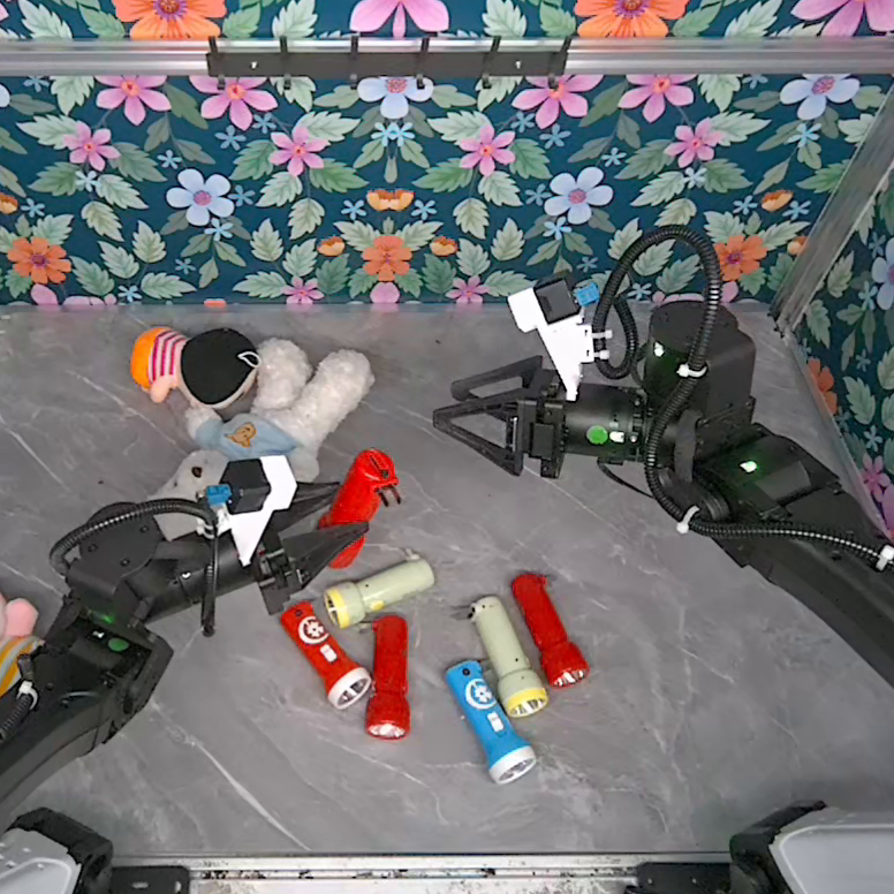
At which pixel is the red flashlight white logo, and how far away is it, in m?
(347, 686), 0.844 m
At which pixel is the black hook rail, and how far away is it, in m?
(280, 65), 0.935 m
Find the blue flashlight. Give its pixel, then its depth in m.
(510, 760), 0.796 m
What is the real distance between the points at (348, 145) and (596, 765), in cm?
75.4
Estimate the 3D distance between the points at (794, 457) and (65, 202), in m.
0.91
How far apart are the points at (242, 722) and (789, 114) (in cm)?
94.8
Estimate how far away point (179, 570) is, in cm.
65.5
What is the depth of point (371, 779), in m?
0.83
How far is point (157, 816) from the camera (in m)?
0.81
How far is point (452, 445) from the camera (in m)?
1.08
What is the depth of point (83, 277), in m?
1.22
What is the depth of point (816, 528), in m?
0.52
